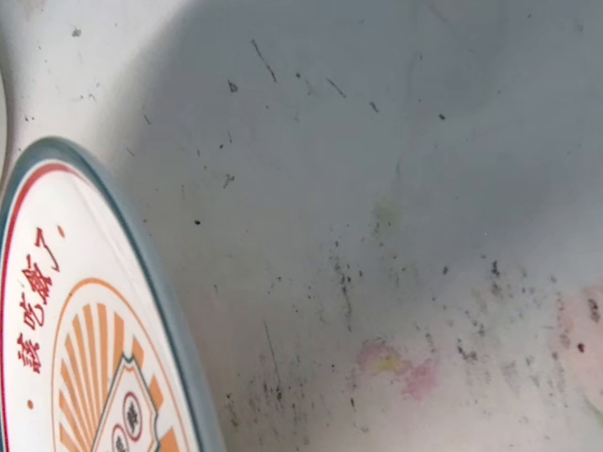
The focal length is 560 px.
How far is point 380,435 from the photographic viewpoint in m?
0.19

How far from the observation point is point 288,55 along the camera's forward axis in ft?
0.70

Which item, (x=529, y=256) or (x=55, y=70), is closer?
(x=529, y=256)

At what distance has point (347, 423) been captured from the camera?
0.19 meters

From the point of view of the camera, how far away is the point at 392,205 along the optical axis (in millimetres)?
192

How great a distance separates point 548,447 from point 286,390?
0.09 m

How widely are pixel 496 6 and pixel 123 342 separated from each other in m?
0.14

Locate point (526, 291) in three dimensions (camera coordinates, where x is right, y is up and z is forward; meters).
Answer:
(0.065, -0.019, 0.173)

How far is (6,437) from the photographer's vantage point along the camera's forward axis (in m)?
0.18

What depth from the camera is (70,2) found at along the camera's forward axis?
26.1 centimetres

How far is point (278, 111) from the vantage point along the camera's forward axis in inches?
8.39

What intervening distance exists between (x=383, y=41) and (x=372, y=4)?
0.040 ft

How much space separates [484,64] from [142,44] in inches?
5.32

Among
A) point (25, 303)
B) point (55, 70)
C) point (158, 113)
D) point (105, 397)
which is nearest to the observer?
point (105, 397)

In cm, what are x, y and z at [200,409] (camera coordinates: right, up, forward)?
(-1.5, -2.6, 8.2)

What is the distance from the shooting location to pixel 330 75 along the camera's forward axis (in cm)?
20.5

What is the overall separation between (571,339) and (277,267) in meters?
0.10

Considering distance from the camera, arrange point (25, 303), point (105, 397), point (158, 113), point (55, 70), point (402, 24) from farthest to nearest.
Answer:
point (55, 70) > point (158, 113) > point (402, 24) > point (25, 303) > point (105, 397)

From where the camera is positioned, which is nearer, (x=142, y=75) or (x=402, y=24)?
(x=402, y=24)

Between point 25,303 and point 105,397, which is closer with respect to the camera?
point 105,397

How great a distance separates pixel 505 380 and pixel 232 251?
0.339 feet

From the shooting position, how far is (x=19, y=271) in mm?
170

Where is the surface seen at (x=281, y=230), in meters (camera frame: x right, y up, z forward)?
(-0.008, -0.003, 0.209)
